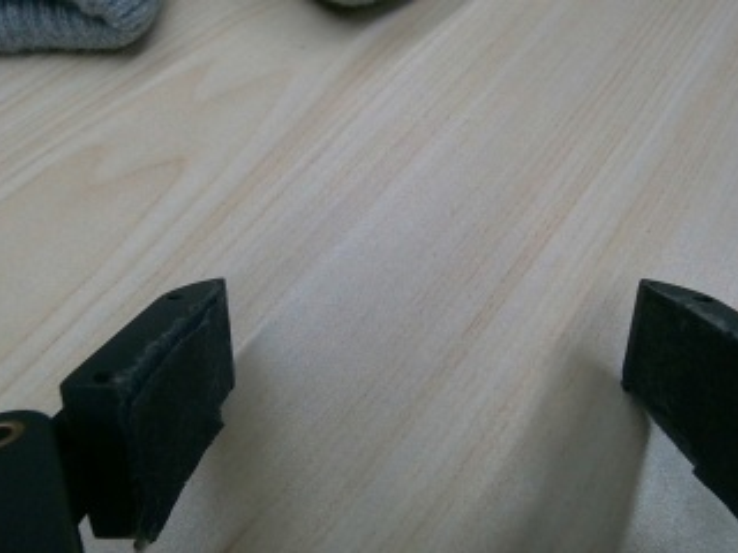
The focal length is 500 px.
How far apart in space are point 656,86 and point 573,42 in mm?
28

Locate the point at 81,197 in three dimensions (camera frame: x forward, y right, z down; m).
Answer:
(0.130, -0.074, -0.020)

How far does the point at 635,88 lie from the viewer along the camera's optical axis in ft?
0.469

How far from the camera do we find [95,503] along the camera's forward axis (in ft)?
0.207

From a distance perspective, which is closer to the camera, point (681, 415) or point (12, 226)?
point (681, 415)

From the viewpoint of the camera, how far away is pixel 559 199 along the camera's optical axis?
0.126 m

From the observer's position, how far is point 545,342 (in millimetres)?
109

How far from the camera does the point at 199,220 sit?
12.6cm

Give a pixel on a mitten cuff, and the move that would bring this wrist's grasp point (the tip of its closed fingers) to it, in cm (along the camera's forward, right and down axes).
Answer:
(14, 26), offset (3.3, -11.5, -8.0)

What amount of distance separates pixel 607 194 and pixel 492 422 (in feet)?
0.220

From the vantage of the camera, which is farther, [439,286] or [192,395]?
[439,286]

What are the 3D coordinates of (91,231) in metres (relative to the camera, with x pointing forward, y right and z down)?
(0.126, -0.069, -0.011)

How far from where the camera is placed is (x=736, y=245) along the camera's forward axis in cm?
11.8

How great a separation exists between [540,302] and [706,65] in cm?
10.0

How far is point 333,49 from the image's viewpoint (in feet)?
0.505

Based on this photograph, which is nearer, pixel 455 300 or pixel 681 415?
pixel 681 415

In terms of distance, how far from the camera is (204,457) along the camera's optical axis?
0.100m

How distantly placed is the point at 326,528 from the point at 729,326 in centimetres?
7.6
